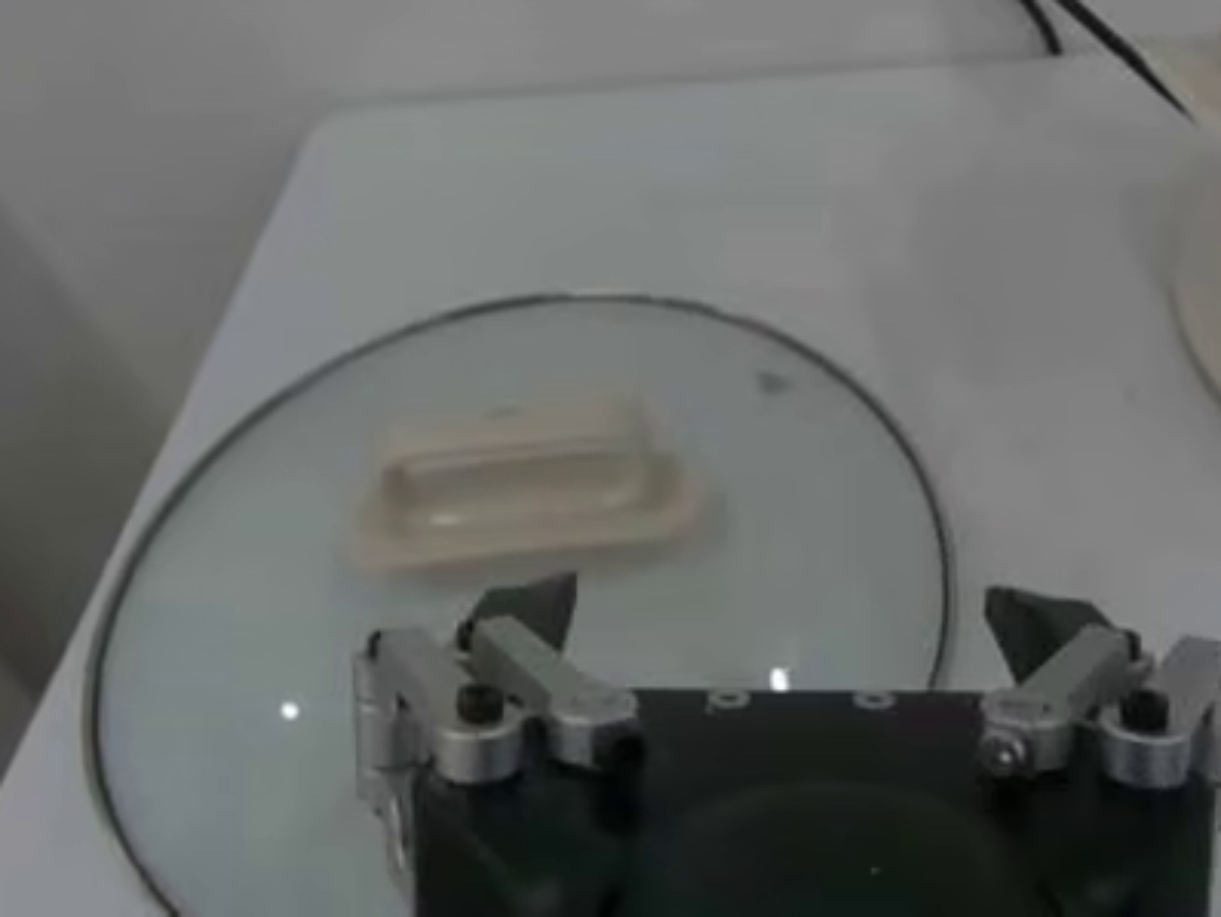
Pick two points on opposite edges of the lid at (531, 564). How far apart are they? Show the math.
Physical span ≈ 28.2 cm
Opposite edges: (91, 754), (885, 412)
Span in the image = sqrt((885 - 91)^2 + (754 - 412)^2) = 865 px
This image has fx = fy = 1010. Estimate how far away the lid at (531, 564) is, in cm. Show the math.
Depth = focal length * physical span / span in the image = 1010 * 28.2 / 865 = 32.9 cm
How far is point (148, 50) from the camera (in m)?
0.559
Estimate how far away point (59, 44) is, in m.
0.550
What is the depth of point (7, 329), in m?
0.656
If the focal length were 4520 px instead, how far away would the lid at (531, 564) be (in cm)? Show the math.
Depth = focal length * physical span / span in the image = 4520 * 28.2 / 865 = 147.4 cm
